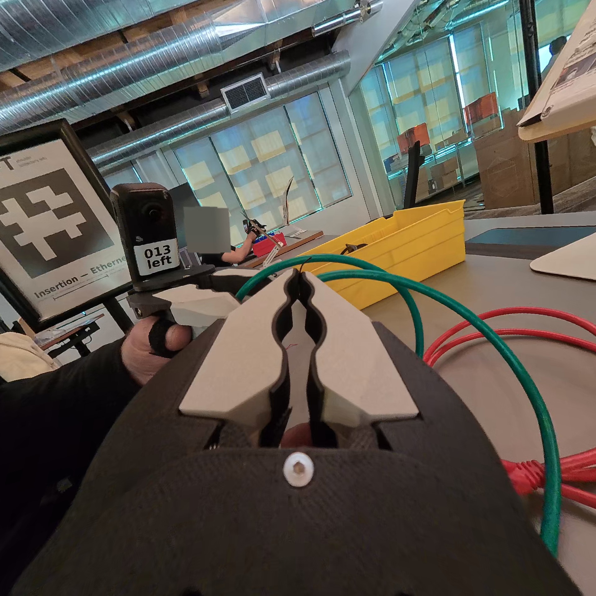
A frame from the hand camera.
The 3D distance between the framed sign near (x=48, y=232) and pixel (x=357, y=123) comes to 555.6 cm.
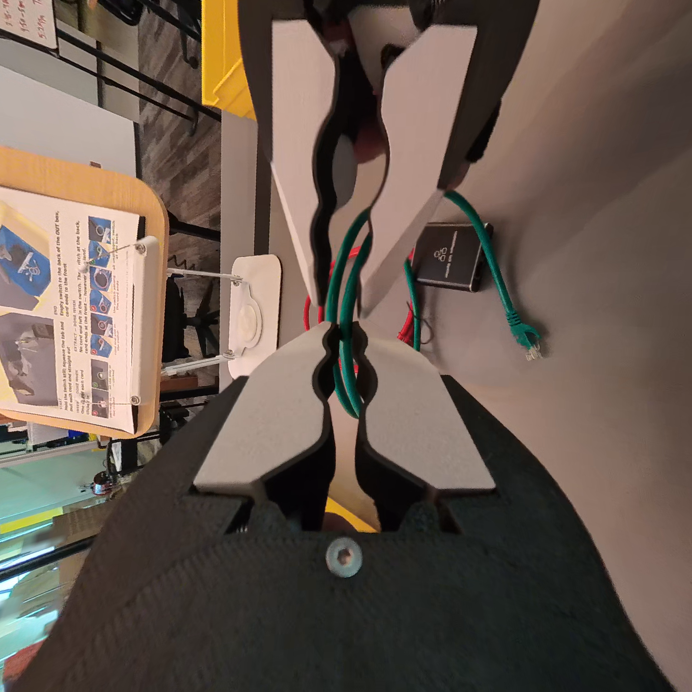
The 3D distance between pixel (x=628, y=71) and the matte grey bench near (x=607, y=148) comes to 4.3 cm.
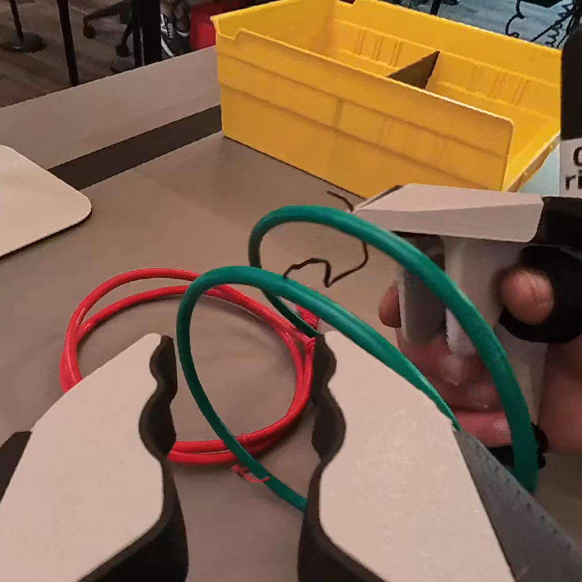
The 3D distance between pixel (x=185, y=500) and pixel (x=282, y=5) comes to 50.4 cm.
